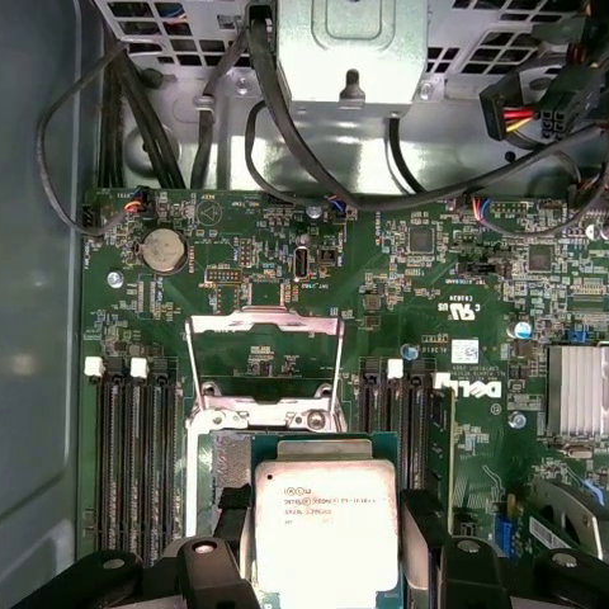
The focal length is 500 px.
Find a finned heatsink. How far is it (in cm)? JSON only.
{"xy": [605, 388], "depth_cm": 23.0}
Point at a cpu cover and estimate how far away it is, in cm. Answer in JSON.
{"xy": [267, 320], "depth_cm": 24.0}
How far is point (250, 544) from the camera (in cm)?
13.1
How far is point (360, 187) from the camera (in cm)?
25.4
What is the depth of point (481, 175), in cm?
23.4
